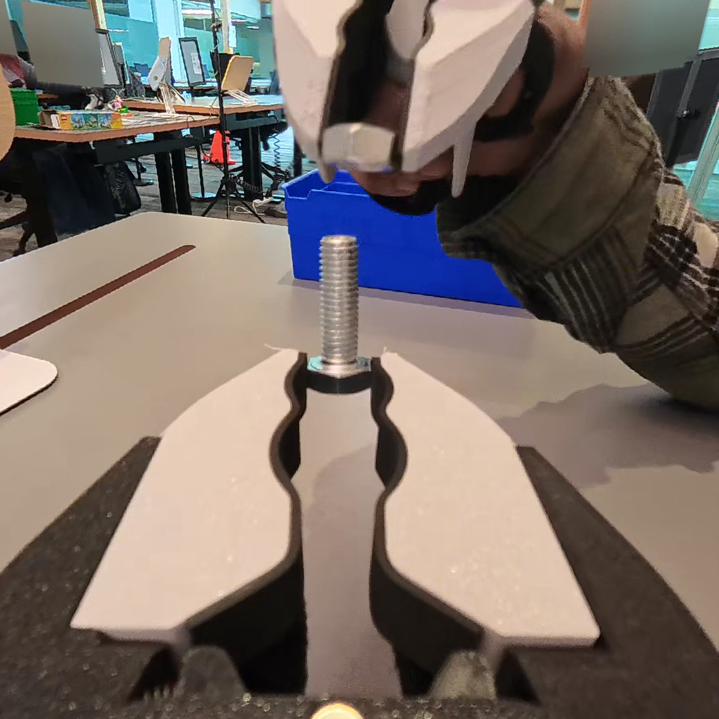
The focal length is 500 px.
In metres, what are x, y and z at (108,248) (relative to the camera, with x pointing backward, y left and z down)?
(-0.665, 0.334, -0.145)

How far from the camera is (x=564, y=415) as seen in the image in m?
0.372

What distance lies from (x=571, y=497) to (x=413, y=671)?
15.2 cm

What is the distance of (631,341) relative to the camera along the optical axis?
0.330 meters

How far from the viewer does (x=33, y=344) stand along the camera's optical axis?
1.374 feet

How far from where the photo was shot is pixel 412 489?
0.083 m

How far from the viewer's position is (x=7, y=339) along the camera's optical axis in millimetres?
426

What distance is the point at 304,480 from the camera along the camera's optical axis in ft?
0.954

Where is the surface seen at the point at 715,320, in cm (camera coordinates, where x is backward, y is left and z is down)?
(-31.5, -21.5, -2.2)

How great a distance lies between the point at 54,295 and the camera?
515mm

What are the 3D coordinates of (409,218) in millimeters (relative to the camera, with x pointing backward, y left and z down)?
(-525, -49, -142)

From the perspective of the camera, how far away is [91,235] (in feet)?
2.336

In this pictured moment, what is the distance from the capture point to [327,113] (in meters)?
0.125
